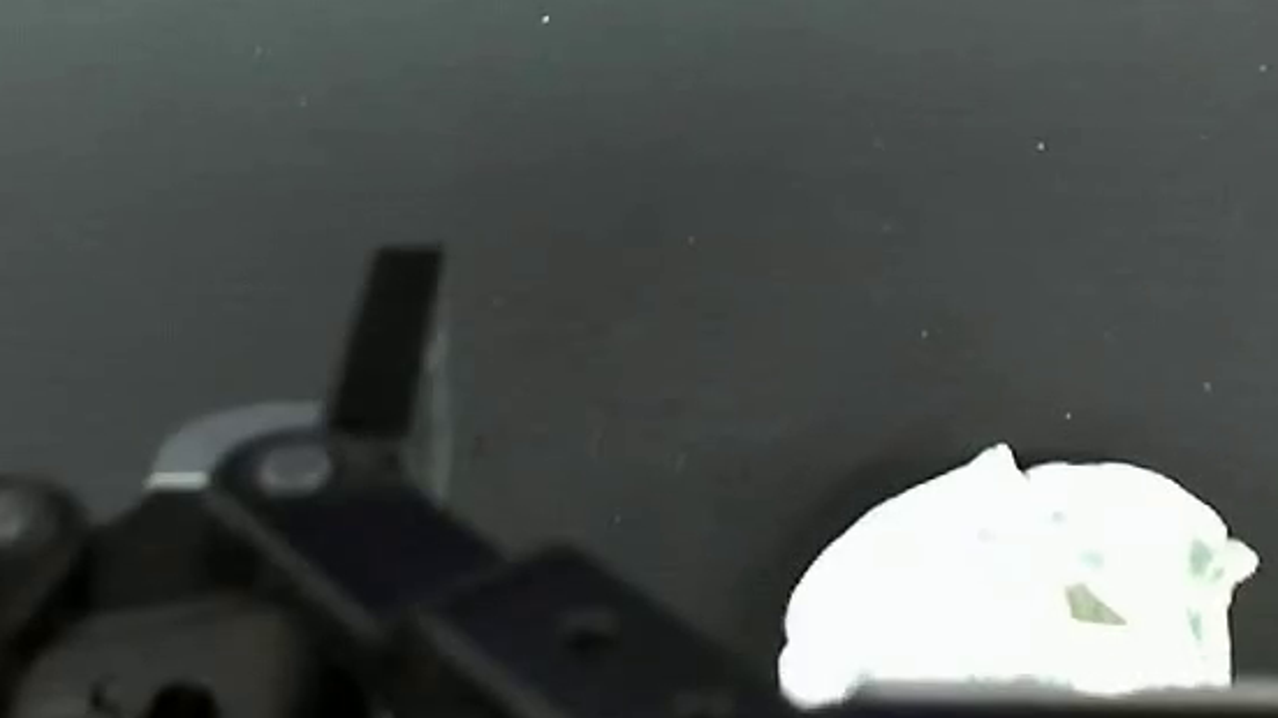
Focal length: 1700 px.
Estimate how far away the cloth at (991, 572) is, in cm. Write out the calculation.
Real size: about 14.3 cm
Edge pixels: (798, 579), (1259, 564)
Apparent size = sqrt((1259 - 798)^2 + (579 - 564)^2) = 461 px
Depth = focal length * real size / apparent size = 1700 * 14.3 / 461 = 52.7 cm
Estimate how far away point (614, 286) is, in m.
0.544
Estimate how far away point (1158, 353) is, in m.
0.548
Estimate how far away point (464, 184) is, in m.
0.533
